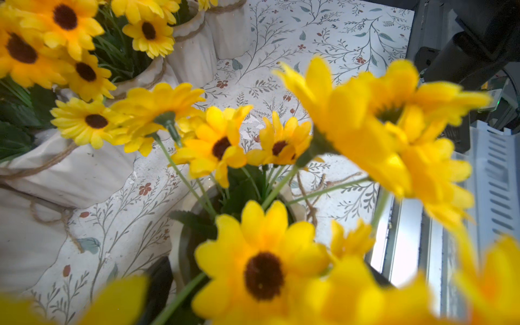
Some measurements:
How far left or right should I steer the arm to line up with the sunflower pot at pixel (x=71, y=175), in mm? Estimate: 163 mm left.
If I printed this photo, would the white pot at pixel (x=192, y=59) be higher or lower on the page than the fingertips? The white pot at pixel (x=192, y=59) is higher in the photo.
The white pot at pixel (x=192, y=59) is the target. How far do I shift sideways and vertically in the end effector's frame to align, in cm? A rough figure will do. Move the gripper 9 cm left and 9 cm up.
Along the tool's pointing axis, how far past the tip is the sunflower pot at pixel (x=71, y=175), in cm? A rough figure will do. Close to 7 cm.
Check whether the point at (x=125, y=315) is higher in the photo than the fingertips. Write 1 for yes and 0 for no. 0.
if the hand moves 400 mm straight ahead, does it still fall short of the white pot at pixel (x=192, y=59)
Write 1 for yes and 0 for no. 0
